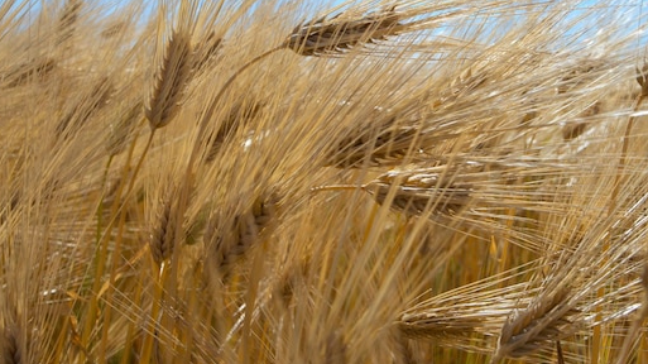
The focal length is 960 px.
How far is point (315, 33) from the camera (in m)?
0.537
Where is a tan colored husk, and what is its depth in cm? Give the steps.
Pixel: (342, 33)
Edge pixels: (283, 44), (399, 22)
Size in the image = sqrt((399 - 283)^2 + (44 - 22)^2) = 118 px
True size ≈ 6.5 cm
Distance = focal length * true size / size in the image = 960 * 6.5 / 118 = 52.9 cm
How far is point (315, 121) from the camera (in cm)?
47.4
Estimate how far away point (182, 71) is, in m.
0.546
